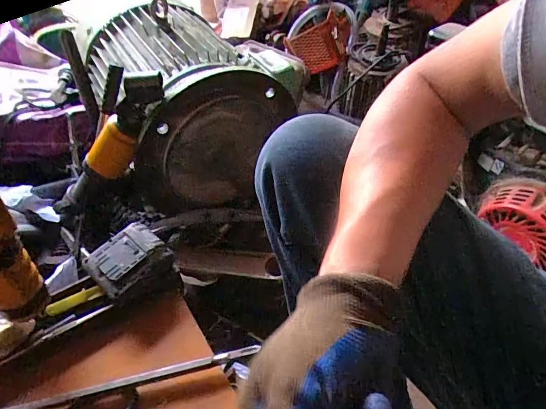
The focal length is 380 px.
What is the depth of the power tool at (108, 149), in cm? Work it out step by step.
Opposite edges: (137, 72), (81, 213)
Physical span across the view ≈ 27.1 cm
Apparent span = √((137 − 81)² + (213 − 72)²) = 152 px
Distance from the camera = focal length × physical span / apparent span = 380 × 27.1 / 152 = 67.8 cm
